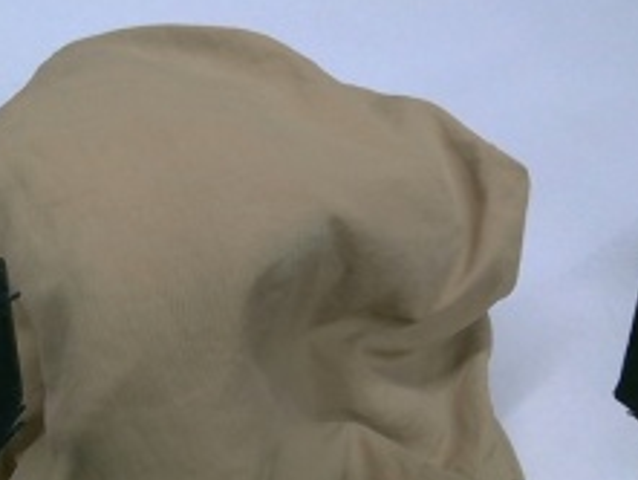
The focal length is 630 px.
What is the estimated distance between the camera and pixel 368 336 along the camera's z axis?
0.544ft

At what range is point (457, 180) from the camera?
0.602 feet

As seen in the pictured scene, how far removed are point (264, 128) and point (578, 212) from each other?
210 millimetres

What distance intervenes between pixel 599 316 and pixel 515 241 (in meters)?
0.11

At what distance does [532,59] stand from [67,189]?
0.33m

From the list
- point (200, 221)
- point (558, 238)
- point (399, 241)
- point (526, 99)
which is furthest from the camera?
point (526, 99)

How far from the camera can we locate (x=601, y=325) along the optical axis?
0.870ft

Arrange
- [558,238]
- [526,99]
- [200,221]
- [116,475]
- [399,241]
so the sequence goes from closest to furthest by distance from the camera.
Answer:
[116,475] < [200,221] < [399,241] < [558,238] < [526,99]

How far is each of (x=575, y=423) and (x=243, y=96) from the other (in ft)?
0.56

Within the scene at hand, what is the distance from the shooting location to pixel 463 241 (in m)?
0.17

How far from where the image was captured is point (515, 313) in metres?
0.26

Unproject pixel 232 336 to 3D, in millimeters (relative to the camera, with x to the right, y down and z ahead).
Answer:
(-16, 17, 112)

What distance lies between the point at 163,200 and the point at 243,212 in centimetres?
1.7

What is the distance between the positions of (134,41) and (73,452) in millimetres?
129

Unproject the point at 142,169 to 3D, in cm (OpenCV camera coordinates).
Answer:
(-3.8, -1.5, 13.2)

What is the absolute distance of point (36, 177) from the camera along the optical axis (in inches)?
5.25

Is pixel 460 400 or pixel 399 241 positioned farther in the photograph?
pixel 460 400

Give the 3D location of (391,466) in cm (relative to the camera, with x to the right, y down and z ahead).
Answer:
(1.7, 5.3, 14.5)

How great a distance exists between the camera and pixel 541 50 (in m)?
0.39

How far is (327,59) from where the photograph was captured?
1.112 feet

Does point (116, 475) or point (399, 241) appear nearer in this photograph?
point (116, 475)

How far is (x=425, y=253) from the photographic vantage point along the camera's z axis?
15.7 cm

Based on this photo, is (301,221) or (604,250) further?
(604,250)
